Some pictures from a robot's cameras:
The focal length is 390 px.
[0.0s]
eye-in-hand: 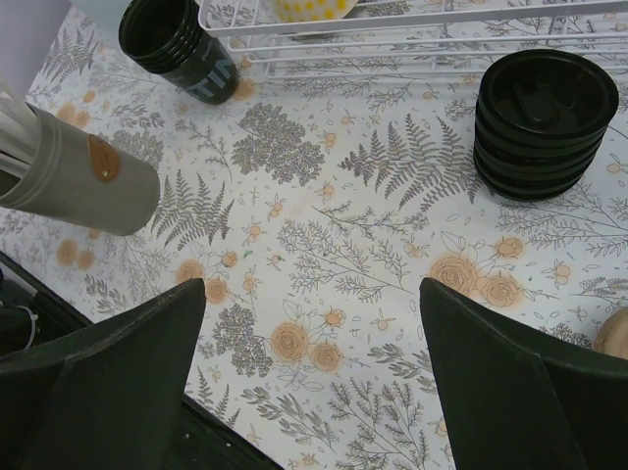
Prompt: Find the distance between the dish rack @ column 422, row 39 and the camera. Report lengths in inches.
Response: about 15.1 inches

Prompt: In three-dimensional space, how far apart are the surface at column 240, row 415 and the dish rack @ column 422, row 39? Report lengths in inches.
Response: about 16.7 inches

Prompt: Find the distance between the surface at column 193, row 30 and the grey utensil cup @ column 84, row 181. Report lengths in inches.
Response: about 7.5 inches

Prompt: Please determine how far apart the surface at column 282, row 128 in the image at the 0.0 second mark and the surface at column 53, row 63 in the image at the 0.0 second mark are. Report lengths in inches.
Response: about 18.3 inches

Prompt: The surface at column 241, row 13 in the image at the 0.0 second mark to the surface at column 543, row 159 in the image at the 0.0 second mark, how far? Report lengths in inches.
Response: about 16.6 inches

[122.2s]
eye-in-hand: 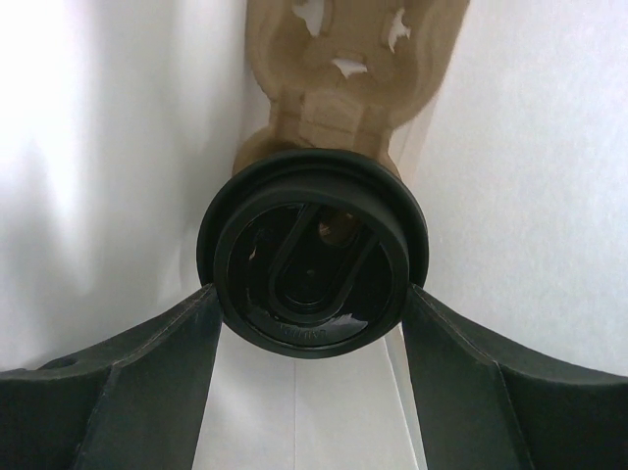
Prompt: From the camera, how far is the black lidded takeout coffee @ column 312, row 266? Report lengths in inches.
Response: about 5.5 inches

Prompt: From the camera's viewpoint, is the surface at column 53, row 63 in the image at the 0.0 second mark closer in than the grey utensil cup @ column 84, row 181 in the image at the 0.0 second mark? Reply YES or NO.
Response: NO

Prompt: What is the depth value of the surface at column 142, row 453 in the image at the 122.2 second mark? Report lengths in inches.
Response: about 3.0 inches

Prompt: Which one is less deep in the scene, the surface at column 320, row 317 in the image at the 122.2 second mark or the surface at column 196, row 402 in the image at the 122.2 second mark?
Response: the surface at column 196, row 402 in the image at the 122.2 second mark

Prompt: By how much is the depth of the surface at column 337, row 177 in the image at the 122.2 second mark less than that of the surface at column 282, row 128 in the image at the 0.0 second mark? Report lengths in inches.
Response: 12.4 inches

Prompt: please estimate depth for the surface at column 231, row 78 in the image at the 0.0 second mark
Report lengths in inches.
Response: about 18.1 inches

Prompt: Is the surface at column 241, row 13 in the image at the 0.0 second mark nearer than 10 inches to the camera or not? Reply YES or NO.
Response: NO

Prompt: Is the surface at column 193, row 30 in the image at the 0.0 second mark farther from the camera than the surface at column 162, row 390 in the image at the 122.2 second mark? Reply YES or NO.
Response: YES

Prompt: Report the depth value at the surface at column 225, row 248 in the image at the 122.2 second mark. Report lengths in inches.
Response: about 5.1 inches

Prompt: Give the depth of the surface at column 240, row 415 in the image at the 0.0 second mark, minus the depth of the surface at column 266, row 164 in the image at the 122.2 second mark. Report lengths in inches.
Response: 10.4 inches

